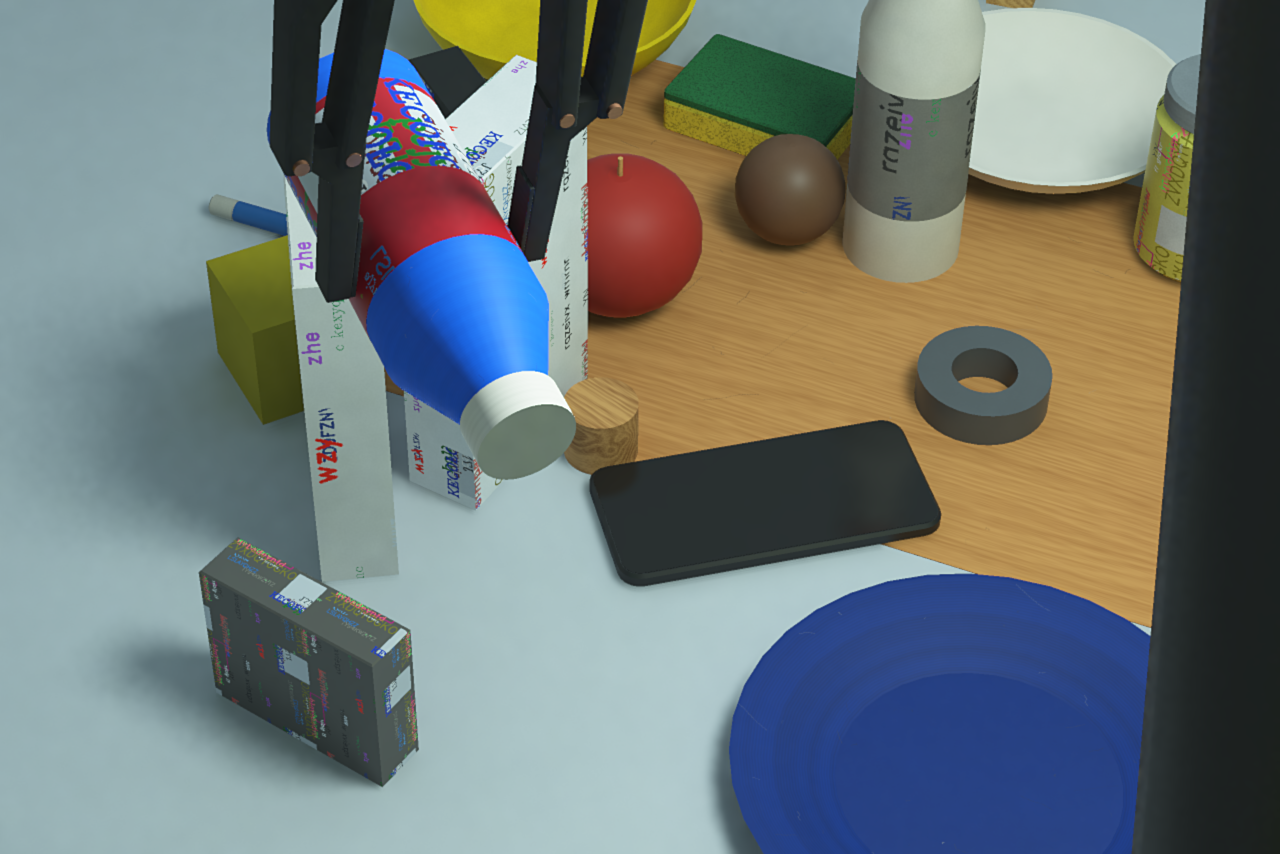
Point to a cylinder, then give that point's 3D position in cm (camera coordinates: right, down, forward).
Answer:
[602, 424], at (-1.7, -0.1, 123.8)

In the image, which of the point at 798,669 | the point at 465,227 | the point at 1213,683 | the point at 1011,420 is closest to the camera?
the point at 1213,683

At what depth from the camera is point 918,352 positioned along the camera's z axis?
132.3cm

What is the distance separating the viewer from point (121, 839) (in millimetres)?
1100

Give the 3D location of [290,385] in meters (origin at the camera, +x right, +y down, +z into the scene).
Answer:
(-0.166, -0.020, 1.272)

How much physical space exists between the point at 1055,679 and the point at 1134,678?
0.03 m

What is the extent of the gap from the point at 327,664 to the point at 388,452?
0.365ft

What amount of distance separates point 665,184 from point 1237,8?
0.80m

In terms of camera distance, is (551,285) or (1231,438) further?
(551,285)

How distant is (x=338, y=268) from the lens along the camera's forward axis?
30.11 inches

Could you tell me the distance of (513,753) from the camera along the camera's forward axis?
44.70 inches

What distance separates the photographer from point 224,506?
124.0 centimetres

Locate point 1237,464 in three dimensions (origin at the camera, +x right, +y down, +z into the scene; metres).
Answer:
(0.129, 0.008, 0.577)

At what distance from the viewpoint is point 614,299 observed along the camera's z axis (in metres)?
1.30

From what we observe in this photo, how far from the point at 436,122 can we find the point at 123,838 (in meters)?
0.42

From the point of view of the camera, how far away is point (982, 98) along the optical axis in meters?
1.47

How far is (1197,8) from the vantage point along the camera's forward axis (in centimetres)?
154.2
